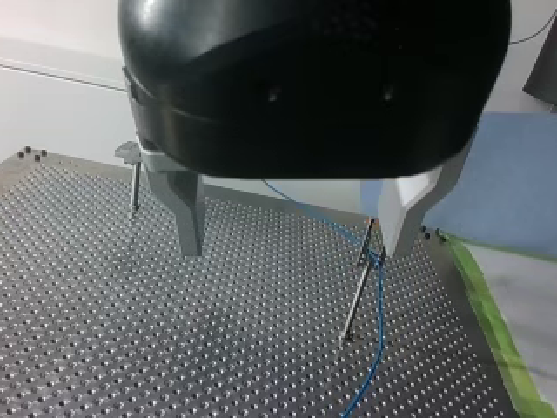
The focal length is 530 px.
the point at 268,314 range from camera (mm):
679
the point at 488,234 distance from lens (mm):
1180
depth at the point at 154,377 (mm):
537
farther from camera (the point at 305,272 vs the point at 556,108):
point at 556,108
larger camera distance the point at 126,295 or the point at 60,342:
point at 126,295
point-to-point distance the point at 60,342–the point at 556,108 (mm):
1457
